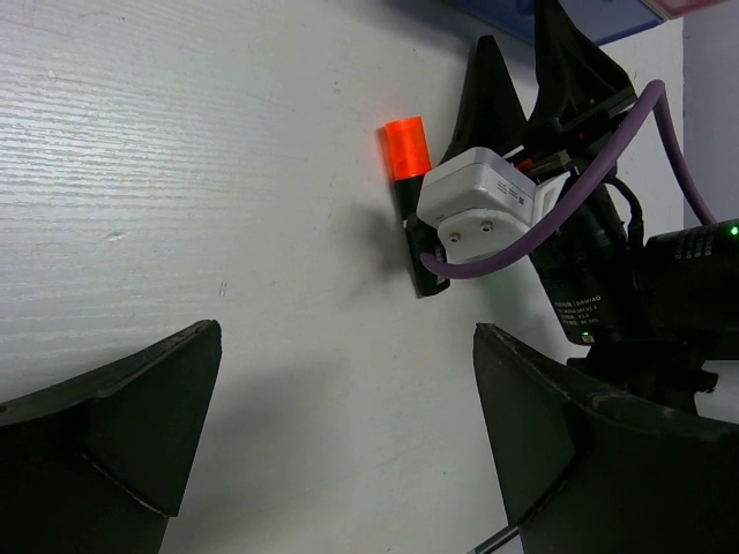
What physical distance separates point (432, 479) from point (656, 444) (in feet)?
0.868

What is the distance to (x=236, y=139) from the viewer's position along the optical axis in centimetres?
20.7

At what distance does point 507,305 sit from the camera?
1.137ft

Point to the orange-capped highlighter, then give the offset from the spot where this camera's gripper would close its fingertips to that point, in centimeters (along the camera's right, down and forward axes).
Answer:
(404,149), offset (3.0, -9.2, 10.8)

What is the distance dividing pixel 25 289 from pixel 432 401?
227 millimetres

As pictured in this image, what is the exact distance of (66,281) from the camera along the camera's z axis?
0.166m

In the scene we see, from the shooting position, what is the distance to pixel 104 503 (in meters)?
0.084

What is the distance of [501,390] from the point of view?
11.9 cm

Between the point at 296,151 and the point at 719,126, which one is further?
the point at 719,126

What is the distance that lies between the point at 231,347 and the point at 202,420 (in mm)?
75

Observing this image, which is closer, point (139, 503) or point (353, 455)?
point (139, 503)

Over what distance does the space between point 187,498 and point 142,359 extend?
0.394ft

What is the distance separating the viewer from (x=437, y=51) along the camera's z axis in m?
0.291

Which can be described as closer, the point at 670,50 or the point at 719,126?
the point at 670,50

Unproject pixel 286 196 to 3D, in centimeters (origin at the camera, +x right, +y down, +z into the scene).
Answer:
(-3.6, -4.2, 22.4)

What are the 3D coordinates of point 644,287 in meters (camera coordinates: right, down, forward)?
(0.153, 0.004, 0.242)

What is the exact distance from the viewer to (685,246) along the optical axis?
228mm

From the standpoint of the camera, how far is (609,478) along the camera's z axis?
68 mm
